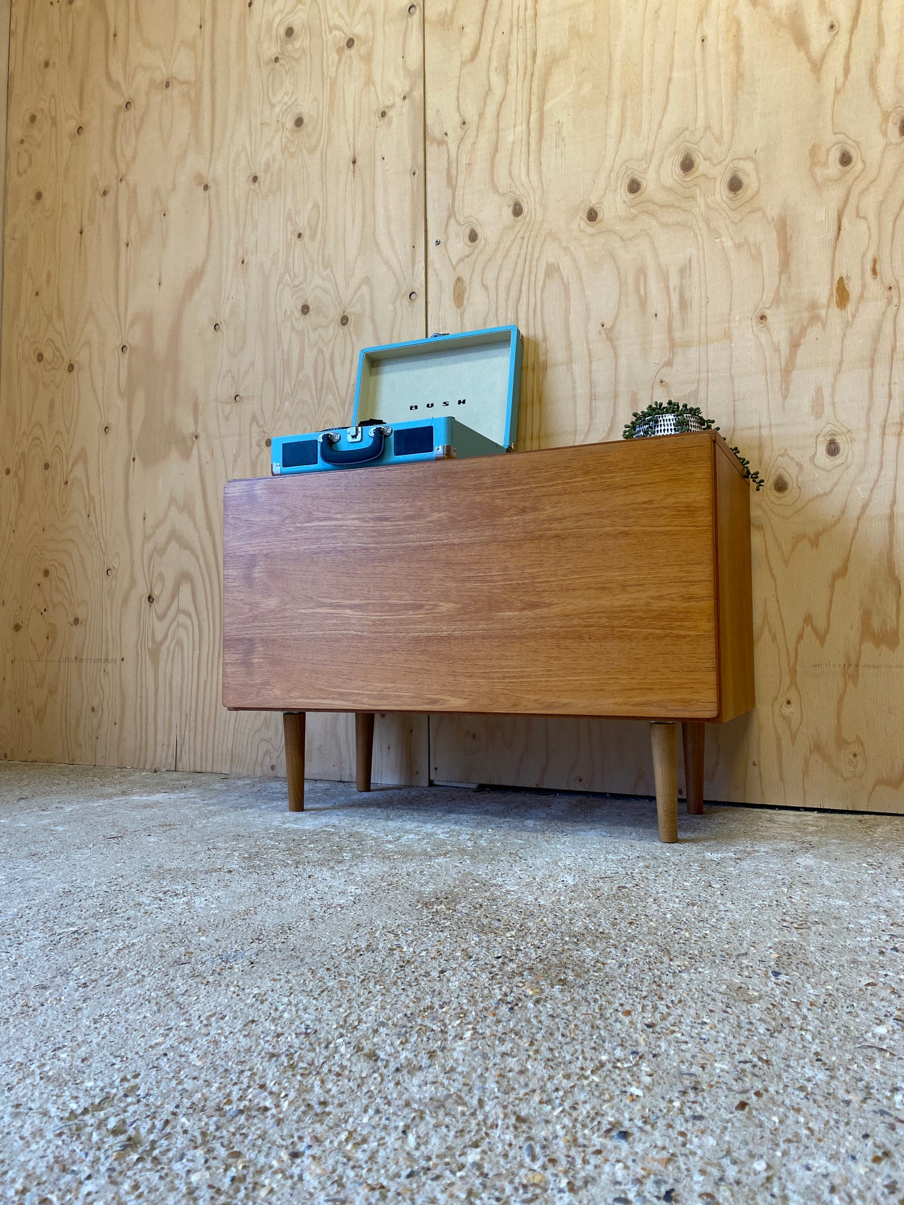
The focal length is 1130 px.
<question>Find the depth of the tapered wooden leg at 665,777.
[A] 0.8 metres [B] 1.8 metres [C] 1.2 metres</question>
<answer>[B] 1.8 metres</answer>
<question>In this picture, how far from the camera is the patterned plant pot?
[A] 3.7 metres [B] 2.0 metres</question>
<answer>[B] 2.0 metres</answer>
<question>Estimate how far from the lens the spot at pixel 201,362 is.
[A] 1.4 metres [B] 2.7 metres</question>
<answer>[B] 2.7 metres</answer>
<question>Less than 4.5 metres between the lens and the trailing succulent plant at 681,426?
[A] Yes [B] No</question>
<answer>[A] Yes</answer>
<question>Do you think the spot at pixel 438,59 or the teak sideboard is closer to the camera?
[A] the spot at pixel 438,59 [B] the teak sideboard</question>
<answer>[B] the teak sideboard</answer>
